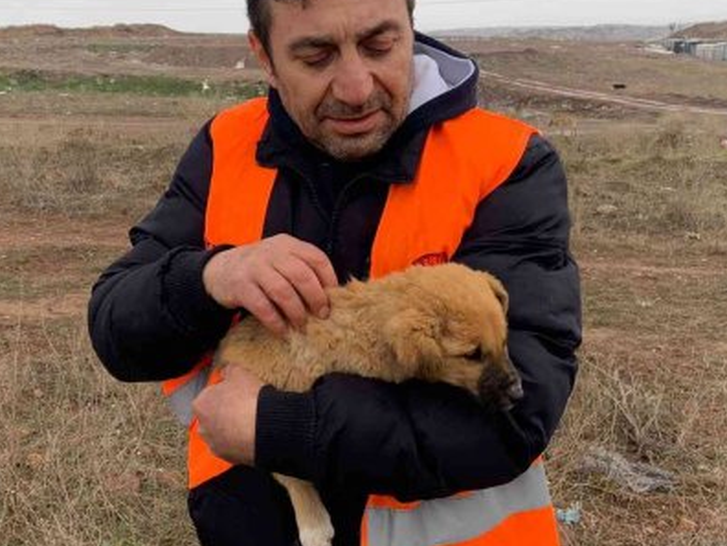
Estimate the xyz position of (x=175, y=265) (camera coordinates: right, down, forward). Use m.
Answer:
(-0.48, -0.02, 2.05)

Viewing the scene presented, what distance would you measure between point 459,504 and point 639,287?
8325mm

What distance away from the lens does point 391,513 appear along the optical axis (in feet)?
6.60

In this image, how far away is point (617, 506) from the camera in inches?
208

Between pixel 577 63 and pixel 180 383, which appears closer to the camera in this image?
pixel 180 383

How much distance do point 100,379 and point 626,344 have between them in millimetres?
4831

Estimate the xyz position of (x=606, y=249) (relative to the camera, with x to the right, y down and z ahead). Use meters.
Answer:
(3.34, -0.35, 11.47)

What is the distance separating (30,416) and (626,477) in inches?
165

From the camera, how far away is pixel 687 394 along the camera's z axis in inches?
266

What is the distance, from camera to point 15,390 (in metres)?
6.12

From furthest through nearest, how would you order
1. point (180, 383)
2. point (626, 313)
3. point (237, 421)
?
point (626, 313) > point (180, 383) > point (237, 421)

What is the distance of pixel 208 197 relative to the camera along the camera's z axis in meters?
2.33

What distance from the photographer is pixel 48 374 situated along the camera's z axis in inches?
262

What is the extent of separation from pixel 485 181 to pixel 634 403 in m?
4.51

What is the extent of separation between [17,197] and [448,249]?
493 inches

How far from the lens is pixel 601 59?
191 feet

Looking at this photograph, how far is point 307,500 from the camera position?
212 cm

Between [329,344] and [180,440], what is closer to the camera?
[329,344]

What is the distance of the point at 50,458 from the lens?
5.11m

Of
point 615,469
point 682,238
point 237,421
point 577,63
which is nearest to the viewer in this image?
point 237,421

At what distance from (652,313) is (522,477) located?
7260 millimetres

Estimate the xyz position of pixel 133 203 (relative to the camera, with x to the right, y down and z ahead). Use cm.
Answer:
(-383, -116, 1311)
